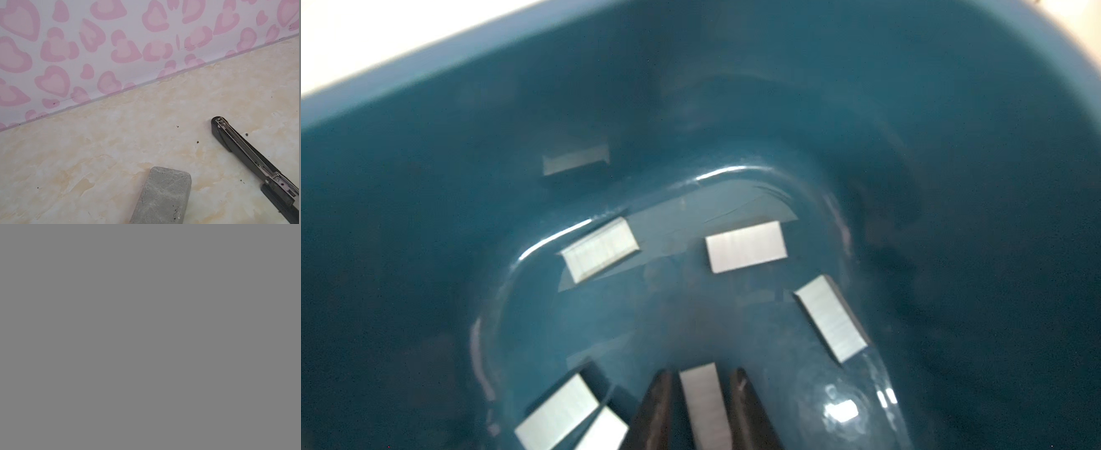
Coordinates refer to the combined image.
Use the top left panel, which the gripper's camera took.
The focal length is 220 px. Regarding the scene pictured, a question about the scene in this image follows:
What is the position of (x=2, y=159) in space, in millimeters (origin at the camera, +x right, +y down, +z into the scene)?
(-300, 95, 488)

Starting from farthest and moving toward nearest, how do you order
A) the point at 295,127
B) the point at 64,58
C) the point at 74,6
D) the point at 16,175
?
the point at 64,58, the point at 74,6, the point at 16,175, the point at 295,127

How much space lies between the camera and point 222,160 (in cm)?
36.6

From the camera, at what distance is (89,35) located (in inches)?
20.39

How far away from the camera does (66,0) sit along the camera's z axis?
0.475 m

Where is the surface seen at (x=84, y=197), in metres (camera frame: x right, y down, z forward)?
(-0.109, 0.136, 0.377)

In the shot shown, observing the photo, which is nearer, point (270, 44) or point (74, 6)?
point (74, 6)

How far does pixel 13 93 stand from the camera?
55.3cm

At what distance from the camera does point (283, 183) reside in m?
0.286

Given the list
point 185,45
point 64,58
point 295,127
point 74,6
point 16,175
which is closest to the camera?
point 295,127

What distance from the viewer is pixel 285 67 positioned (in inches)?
19.84

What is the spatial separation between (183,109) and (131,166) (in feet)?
0.530

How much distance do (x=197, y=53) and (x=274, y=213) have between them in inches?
16.36

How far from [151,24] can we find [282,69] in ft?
1.036

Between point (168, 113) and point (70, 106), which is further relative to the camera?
point (70, 106)

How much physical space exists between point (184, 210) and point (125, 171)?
13.7cm

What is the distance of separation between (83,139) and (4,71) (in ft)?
0.723

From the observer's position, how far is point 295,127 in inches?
14.91

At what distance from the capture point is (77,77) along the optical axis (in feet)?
1.847

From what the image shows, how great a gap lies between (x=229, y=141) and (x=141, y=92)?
25.6 cm

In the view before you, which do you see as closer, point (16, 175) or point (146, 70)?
point (16, 175)

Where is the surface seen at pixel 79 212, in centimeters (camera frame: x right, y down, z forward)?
(-11.2, 15.2, 35.9)

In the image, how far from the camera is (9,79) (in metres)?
0.534
